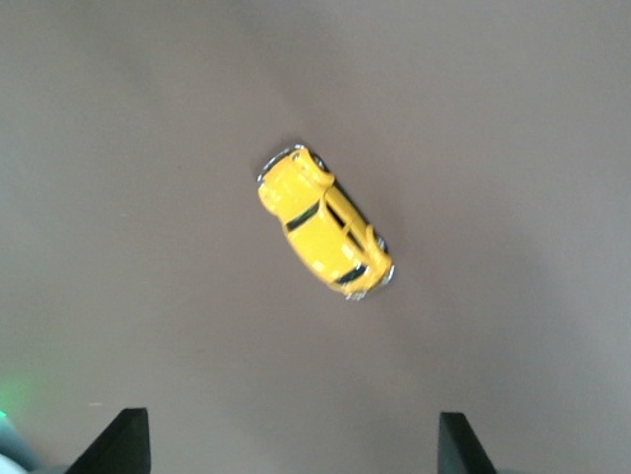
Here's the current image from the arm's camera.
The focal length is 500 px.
1. how far away is the spot at pixel [207, 337] from the camera in this shot
(A) 188.2 centimeters
(B) 111.6 centimeters
(C) 66.1 centimeters
(D) 39.2 centimeters
D
2. how far away is the spot at pixel [191, 170] from the camera in this shot
(A) 22.0 centimeters
(B) 34.6 centimeters
B
3. how far away is the spot at pixel [557, 172] from the camera in this shot
(A) 55.3 centimeters
(B) 207.9 centimeters
(C) 28.5 centimeters
(D) 107.2 centimeters
C
4. how far away is the spot at pixel [418, 418] from the camera in this shot
(A) 80.4 centimeters
(B) 175.9 centimeters
(C) 36.8 centimeters
C
